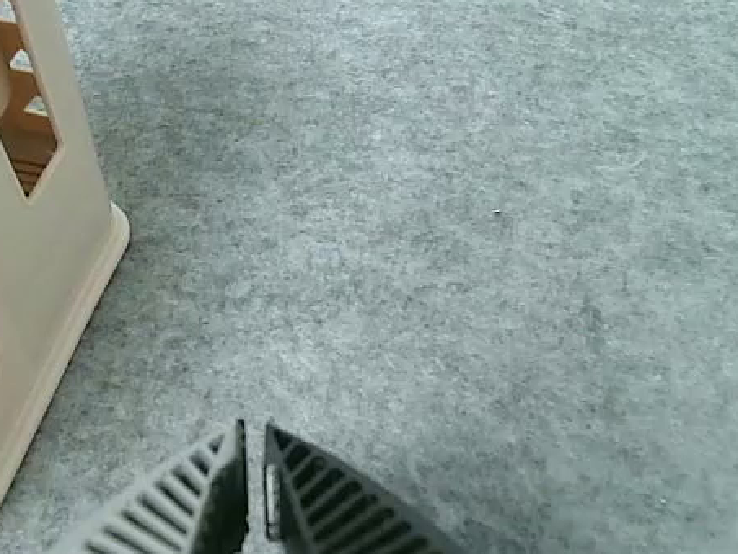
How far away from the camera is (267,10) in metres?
0.30

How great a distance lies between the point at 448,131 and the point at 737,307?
108 millimetres

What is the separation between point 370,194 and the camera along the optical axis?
0.815 ft

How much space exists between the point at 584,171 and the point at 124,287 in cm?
15.9

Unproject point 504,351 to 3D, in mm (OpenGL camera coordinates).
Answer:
(39, -21, -217)

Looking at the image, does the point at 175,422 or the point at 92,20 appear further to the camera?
the point at 92,20

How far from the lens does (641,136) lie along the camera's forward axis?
10.97 inches

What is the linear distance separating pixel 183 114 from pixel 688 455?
19.2cm

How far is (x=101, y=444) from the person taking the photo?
0.19 metres

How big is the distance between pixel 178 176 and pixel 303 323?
0.229 ft

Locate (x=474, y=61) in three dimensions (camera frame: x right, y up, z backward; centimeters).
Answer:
(4.0, 8.2, -29.2)

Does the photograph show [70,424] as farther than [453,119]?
No

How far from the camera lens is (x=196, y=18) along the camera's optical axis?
0.953 ft

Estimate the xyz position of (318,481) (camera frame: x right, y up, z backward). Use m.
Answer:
(-0.007, -0.030, -0.107)

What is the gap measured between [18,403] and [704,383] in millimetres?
191

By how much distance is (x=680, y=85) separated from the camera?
0.981 feet

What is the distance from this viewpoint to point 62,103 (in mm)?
187

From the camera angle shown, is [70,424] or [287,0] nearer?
[70,424]

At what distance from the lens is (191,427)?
0.19m

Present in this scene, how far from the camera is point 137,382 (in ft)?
0.66

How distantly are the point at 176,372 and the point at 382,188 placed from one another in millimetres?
94
